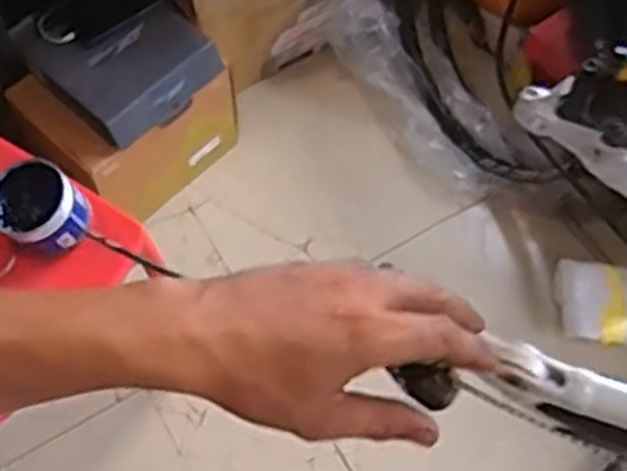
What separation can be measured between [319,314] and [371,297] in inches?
1.10

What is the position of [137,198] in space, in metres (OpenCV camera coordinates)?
(-0.310, -0.066, 1.521)

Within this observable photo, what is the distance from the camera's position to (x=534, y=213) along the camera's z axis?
161.8 centimetres

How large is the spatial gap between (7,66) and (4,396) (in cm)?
115.2

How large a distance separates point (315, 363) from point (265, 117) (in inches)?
54.97

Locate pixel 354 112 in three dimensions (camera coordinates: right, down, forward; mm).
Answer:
(82, -249, 1745)

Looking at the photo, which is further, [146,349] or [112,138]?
[112,138]

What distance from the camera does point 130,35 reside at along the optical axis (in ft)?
4.729

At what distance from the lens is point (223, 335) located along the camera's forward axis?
401 mm

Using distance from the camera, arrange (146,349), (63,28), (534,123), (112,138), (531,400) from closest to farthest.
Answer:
(146,349), (531,400), (534,123), (112,138), (63,28)

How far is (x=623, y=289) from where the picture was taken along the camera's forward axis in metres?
1.498

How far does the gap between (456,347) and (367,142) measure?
131.9 centimetres

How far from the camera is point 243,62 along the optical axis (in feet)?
5.426

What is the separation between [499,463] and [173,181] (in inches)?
29.16

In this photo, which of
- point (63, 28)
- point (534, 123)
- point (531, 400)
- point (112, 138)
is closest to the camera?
point (531, 400)

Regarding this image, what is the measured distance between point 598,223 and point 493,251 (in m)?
0.193

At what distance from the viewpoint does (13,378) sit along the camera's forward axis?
1.320 ft

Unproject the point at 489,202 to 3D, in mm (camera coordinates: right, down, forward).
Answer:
(328, -63, 1642)

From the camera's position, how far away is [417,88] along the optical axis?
1.728 metres

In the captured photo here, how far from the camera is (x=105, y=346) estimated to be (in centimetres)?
39.4

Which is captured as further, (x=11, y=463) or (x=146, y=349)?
(x=11, y=463)

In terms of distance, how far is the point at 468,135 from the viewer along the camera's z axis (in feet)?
5.544

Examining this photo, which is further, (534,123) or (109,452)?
(109,452)
